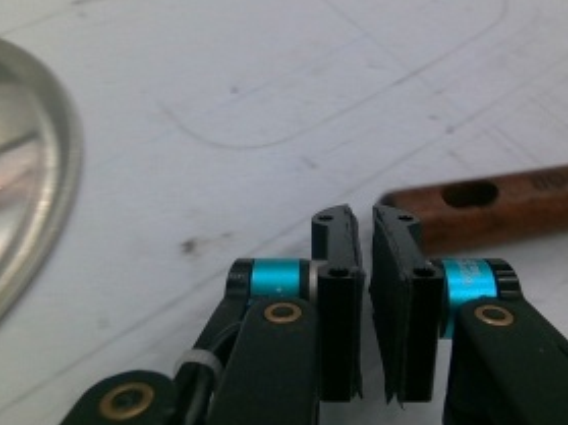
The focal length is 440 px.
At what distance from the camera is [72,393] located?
0.10 m

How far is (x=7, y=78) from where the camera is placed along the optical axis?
0.489 feet

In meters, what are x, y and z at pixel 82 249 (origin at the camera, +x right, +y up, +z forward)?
(-0.053, -0.010, 0.121)

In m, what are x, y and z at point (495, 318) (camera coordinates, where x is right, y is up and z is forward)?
(0.031, -0.016, 0.063)

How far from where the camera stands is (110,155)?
0.451 feet

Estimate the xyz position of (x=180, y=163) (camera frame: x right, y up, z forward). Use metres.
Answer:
(-0.031, 0.014, 0.135)

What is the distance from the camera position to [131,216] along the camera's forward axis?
12.6cm

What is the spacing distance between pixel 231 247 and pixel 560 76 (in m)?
0.13

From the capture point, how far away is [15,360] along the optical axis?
0.350ft

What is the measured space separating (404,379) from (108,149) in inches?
4.29

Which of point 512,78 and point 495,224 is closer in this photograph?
point 495,224

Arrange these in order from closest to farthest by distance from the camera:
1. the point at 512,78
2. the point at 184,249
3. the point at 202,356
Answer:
the point at 202,356 → the point at 184,249 → the point at 512,78

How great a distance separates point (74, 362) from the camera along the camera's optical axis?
0.346ft

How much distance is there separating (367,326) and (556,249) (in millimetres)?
60

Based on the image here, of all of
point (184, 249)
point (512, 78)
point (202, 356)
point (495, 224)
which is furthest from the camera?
point (512, 78)

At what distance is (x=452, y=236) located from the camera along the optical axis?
0.10 meters

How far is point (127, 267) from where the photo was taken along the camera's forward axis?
11.8 centimetres

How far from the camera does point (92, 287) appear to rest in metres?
0.12

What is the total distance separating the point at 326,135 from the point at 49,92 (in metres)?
0.09

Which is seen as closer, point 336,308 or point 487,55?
point 336,308

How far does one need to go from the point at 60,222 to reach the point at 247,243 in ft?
0.17

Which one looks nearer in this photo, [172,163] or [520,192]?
[520,192]

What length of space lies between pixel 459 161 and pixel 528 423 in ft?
0.32
